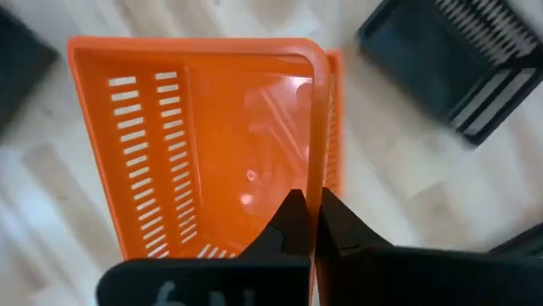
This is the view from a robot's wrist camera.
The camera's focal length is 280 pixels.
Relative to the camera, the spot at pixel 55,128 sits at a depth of 0.30m.
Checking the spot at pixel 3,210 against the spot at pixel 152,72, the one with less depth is the spot at pixel 152,72.
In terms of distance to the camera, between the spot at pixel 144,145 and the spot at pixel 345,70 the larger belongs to the spot at pixel 345,70.
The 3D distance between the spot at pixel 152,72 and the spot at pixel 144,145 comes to 0.04m.
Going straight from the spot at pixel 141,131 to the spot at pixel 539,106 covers 0.41m.
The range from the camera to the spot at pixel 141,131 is 0.15m.
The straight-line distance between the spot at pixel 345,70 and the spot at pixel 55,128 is 0.33m.
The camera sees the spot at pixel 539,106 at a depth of 0.31m.
